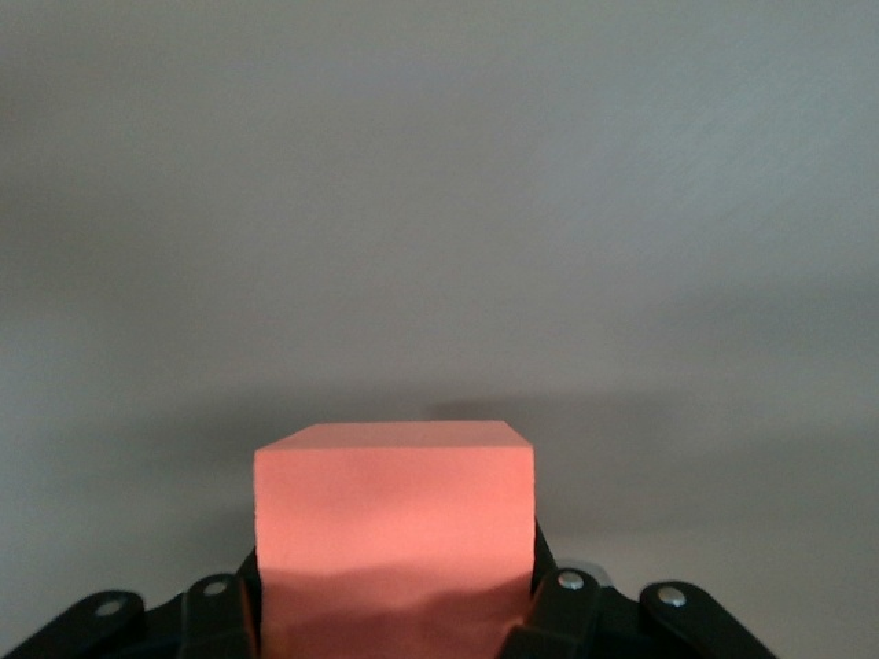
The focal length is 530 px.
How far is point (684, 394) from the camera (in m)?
0.21
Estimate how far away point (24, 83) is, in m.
0.23
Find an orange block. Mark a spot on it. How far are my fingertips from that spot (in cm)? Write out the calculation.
Where the fingertips would meet: pixel (407, 525), depth ≈ 16.4 cm
Orange block: pixel (394, 527), depth ≈ 11.4 cm
Forward = object depth - fingertip depth = 11.4 - 16.4 = -5.0 cm
Right of the fingertips ≈ 0.0 cm
Down from the fingertips ≈ -1.7 cm
Straight-line distance = √(forward² + right² + down²) = √((-5.0)² + 0.0² + (-1.7)²) = 5.3 cm
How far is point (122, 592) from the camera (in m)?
0.11
